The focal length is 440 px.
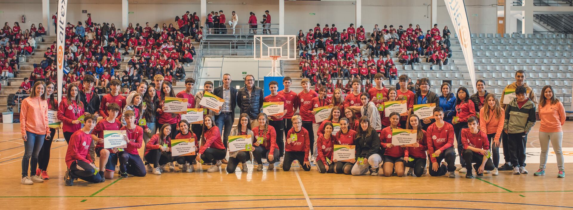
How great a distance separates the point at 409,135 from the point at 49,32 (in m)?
24.0

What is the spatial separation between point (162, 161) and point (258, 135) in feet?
5.24

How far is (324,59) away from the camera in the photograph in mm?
20234

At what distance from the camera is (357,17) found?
80.4 feet

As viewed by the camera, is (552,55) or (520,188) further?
(552,55)

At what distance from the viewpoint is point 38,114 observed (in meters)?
6.00

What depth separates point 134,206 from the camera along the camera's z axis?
4809 mm

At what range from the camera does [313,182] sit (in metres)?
6.12

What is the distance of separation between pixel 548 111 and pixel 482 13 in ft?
77.5

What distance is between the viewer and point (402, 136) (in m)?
6.57

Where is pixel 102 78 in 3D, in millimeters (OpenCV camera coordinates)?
(-7822, -1110, 18500)

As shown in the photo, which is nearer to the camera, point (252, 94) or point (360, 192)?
point (360, 192)

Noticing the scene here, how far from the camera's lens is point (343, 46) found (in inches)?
872

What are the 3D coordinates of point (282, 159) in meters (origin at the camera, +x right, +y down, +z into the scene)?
(-0.07, 1.01, 8.12)

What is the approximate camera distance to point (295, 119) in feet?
23.1

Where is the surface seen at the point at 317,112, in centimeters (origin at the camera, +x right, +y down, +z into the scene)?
(53, 12, 746)

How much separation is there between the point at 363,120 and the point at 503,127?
2151 millimetres

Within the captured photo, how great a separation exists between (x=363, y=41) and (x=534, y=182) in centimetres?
1780

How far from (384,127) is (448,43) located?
17094mm

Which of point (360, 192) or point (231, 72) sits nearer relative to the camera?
point (360, 192)

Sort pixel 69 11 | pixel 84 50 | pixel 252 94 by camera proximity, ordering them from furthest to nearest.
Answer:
pixel 69 11, pixel 84 50, pixel 252 94

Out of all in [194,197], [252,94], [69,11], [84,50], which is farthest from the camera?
[69,11]

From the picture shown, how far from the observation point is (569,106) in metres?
19.8
